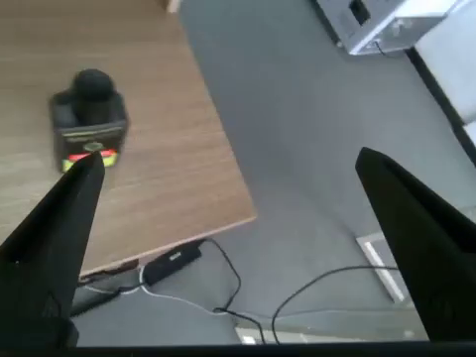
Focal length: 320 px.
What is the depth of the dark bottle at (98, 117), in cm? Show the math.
Physical size ≈ 6.1 cm
Edge pixels: (51, 122), (127, 115)
Size in pixels = √((127 - 51)² + (122 - 115)²) = 76 px
Distance = focal length × physical size / size in pixels = 320 × 6.1 / 76 = 25.7 cm
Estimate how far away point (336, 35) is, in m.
1.958
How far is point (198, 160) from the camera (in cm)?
41.8
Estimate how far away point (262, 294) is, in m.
1.216
